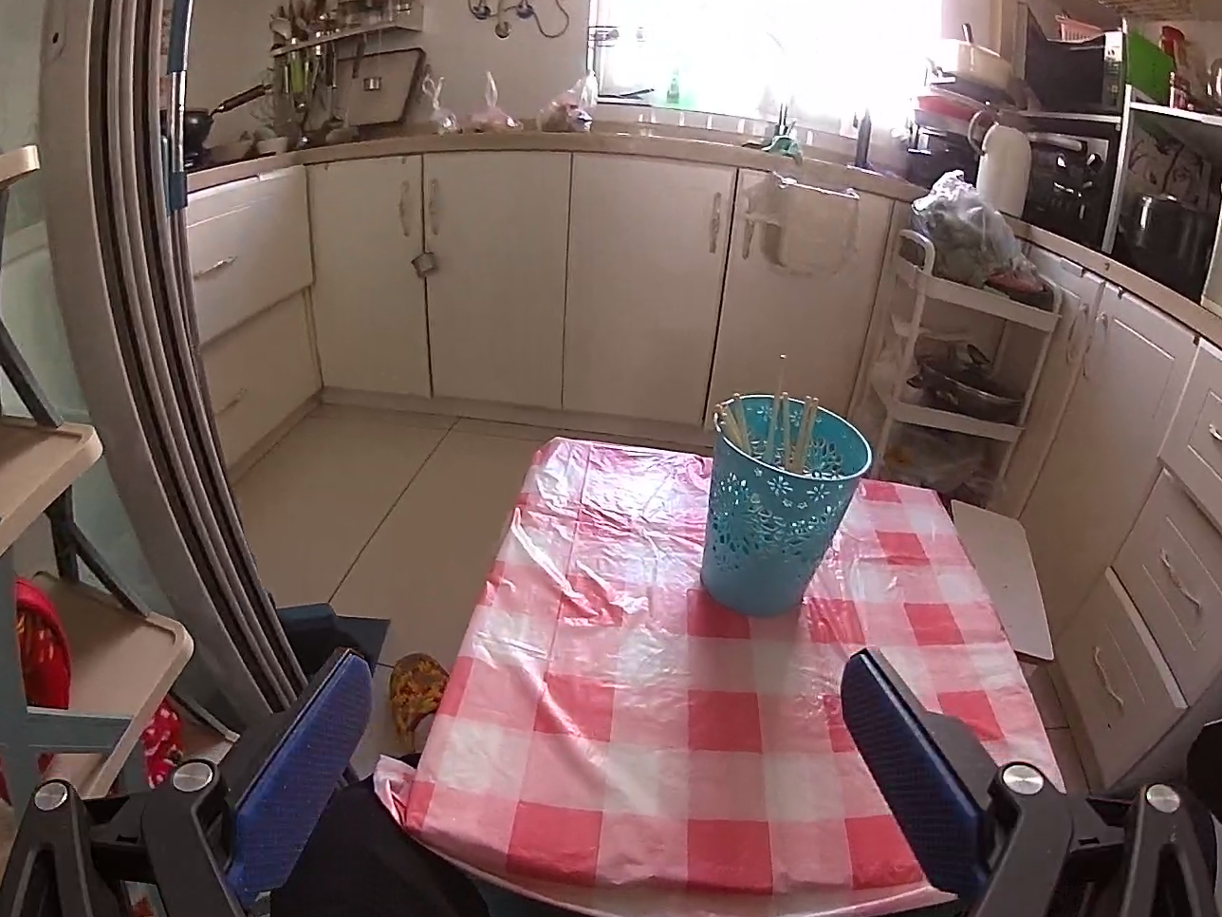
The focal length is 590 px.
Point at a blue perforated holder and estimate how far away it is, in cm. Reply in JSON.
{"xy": [784, 503], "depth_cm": 42.0}
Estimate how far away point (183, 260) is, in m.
0.448
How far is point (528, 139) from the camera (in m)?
1.160
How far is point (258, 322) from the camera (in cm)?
123.1
